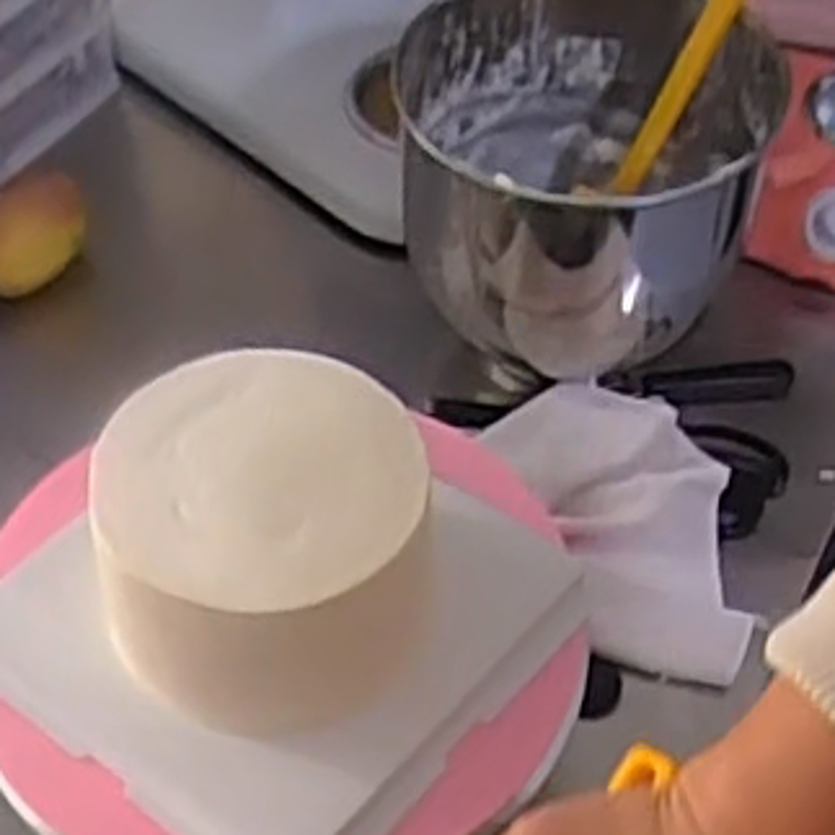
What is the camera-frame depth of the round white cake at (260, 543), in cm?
66.8
